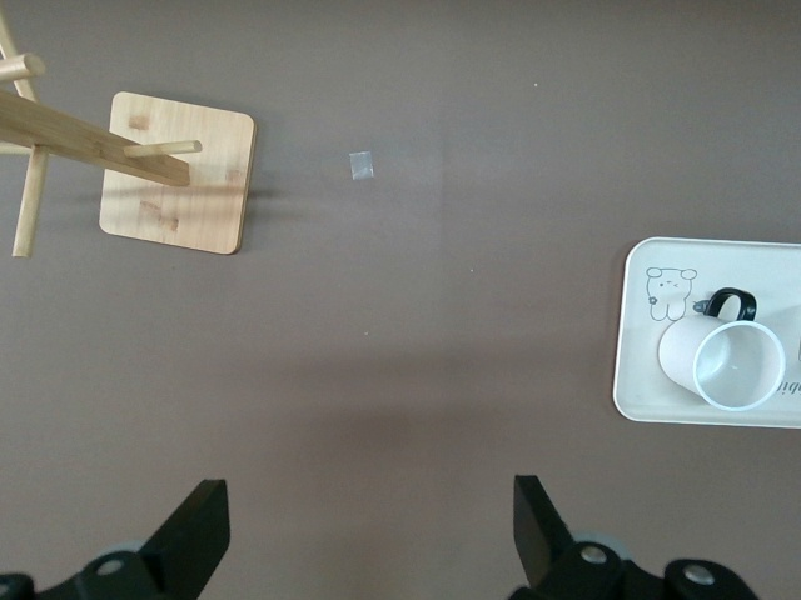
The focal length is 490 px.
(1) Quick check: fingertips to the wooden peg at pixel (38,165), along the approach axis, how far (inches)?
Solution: 6.6 inches
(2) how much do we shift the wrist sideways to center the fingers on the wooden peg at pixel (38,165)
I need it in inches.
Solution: Left: 9.2 inches
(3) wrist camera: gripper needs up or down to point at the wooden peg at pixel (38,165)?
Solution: Up
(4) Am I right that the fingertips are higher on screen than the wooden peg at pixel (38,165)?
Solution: No
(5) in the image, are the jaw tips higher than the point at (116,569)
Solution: Yes
